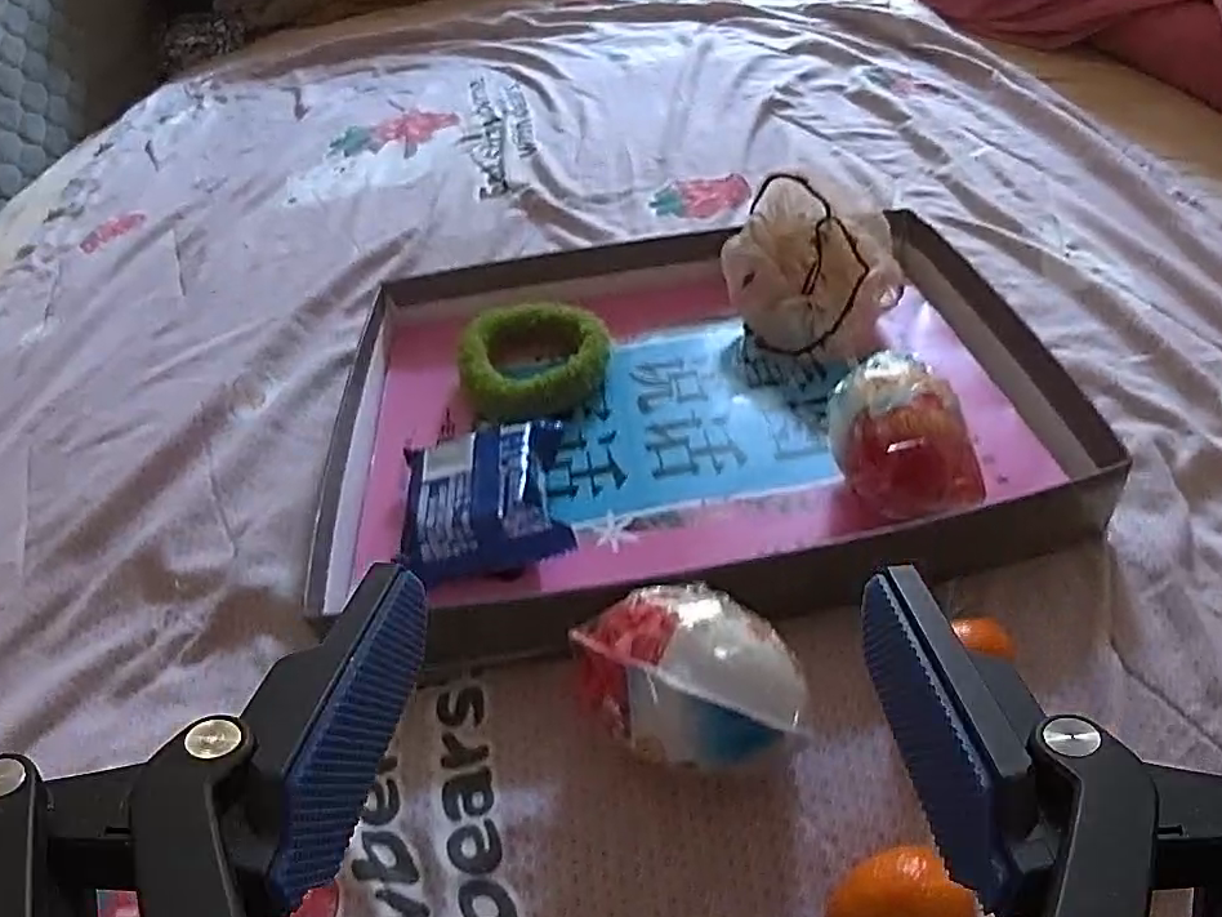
Can you estimate how wide the wrapped red-orange packet @ 904,441 actually is in cm?
4.9
Which has the larger depth value, the shallow brown tray or the blue snack packet @ 485,493?
shallow brown tray
